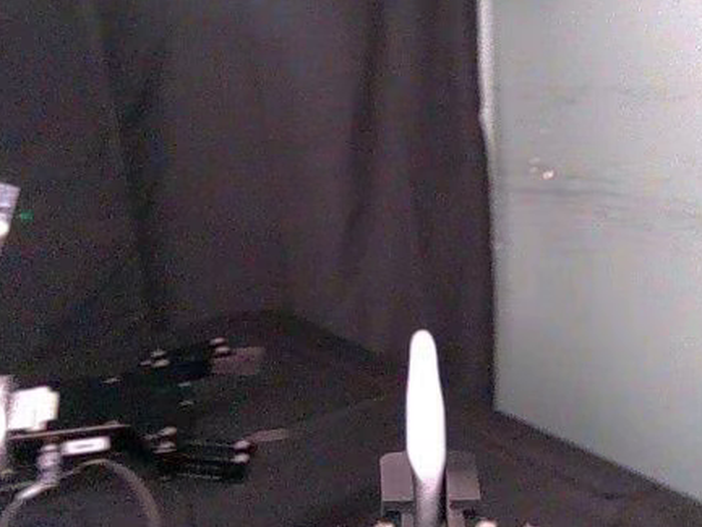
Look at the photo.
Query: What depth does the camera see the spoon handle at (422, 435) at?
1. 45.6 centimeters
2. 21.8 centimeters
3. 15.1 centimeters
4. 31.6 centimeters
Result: 3.
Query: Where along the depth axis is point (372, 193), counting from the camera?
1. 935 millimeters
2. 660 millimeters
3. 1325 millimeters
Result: 1.
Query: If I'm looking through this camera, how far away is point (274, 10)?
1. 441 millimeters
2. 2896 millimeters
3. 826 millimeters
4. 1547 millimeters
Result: 3.
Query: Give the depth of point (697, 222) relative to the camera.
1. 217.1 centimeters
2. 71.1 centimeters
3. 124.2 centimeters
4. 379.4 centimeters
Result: 2.
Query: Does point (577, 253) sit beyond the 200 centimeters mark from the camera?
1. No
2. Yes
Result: 1.
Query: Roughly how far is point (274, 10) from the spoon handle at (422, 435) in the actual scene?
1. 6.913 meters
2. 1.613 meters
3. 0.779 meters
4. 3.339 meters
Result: 3.
